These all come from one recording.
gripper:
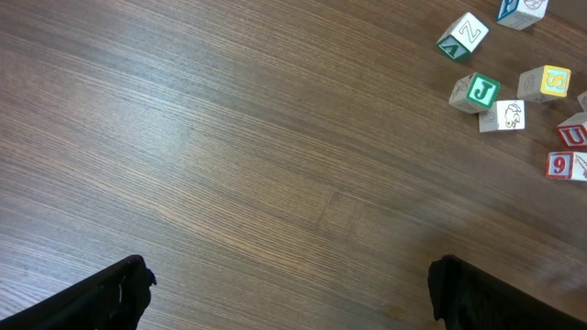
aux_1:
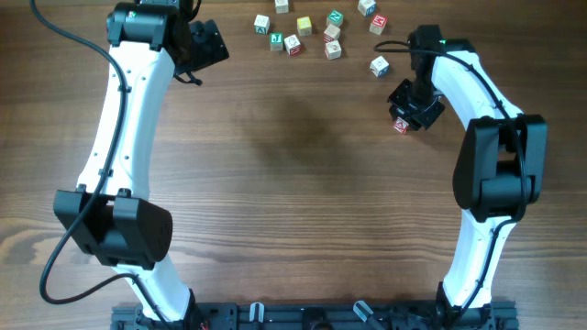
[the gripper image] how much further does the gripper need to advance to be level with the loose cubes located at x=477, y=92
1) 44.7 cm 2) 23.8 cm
2

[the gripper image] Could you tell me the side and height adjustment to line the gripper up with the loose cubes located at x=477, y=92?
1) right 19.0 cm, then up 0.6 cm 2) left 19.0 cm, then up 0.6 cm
1

